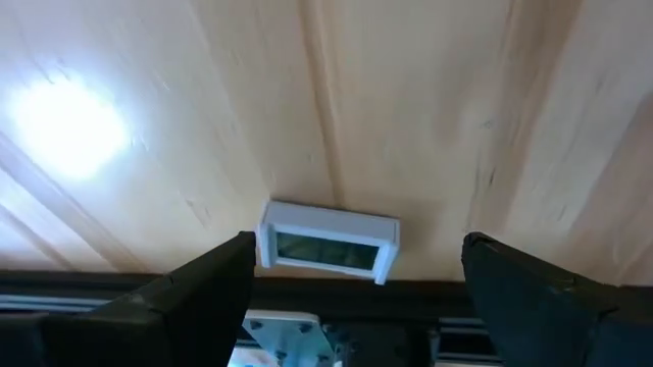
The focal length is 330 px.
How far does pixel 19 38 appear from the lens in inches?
4.27

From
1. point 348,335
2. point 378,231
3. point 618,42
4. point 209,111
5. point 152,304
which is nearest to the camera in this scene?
point 152,304

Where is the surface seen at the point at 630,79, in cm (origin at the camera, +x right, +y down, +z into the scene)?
(8.8, -3.2, 9.6)

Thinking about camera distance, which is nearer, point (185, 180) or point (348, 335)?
point (185, 180)

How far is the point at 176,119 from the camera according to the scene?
0.13 meters

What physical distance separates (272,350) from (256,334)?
27 mm

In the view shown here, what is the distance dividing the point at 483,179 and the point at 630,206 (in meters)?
0.06

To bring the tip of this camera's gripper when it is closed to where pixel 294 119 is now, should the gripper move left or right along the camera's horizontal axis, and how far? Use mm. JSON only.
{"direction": "left", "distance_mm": 23}

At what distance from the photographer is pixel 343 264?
0.16m

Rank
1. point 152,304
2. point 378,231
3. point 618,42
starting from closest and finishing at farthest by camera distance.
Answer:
point 152,304, point 618,42, point 378,231

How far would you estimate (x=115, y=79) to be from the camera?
0.12 meters

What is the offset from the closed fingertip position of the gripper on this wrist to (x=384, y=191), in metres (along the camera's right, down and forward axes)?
(0.013, -0.017, 0.031)

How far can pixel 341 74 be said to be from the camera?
105 millimetres

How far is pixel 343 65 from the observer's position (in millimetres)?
103

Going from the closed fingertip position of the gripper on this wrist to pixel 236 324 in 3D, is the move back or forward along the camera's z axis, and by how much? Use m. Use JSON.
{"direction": "back", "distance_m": 0.020}

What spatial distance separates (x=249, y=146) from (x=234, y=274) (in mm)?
60

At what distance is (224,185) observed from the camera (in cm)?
15.0

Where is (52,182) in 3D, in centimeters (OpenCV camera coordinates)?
(-13.8, -0.2, 16.3)

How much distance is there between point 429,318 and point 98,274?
224mm

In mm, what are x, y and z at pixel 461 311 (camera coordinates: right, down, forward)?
(71, 67, 177)

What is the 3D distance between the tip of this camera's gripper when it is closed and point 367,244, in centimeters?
3.8

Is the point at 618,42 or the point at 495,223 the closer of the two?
the point at 618,42

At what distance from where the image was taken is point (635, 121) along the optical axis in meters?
0.10

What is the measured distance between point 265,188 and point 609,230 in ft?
0.50

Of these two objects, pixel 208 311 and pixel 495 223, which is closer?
pixel 208 311

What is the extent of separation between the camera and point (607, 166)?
118 mm

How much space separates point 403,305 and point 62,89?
0.602 feet
